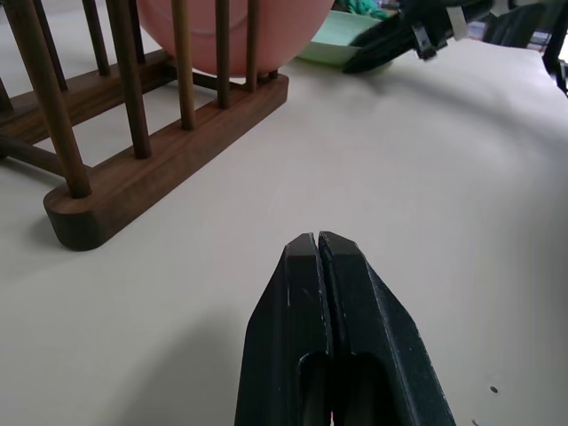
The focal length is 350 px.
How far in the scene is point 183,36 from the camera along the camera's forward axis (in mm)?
174

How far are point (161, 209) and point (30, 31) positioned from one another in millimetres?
88

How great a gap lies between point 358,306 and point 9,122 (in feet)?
0.74

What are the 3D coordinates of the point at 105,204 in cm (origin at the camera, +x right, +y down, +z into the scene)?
(-7.7, -0.4, 15.0)

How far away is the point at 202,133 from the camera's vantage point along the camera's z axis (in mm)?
205

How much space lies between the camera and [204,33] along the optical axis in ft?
0.83

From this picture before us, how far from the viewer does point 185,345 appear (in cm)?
11.9

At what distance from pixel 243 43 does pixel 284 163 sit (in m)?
0.10

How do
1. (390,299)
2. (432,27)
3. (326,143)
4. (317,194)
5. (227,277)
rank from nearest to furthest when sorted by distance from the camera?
(390,299)
(227,277)
(317,194)
(326,143)
(432,27)

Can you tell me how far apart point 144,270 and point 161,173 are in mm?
56

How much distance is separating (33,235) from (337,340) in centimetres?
15.1

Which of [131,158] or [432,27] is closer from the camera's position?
[131,158]

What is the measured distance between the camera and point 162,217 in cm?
17.0

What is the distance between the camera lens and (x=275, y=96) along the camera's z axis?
0.28 m

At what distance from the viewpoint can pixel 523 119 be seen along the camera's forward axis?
1.054 feet

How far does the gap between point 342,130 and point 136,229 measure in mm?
168

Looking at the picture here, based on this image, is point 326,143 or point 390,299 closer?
point 390,299

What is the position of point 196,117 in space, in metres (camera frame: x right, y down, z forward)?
(-0.054, -0.060, 0.216)

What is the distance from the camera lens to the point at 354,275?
0.07 metres

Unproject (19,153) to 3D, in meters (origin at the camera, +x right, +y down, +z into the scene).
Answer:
(-0.140, -0.032, 0.182)

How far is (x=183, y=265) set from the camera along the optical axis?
14.7 centimetres

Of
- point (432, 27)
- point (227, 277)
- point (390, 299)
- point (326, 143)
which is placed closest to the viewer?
point (390, 299)

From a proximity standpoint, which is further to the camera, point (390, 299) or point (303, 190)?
point (303, 190)
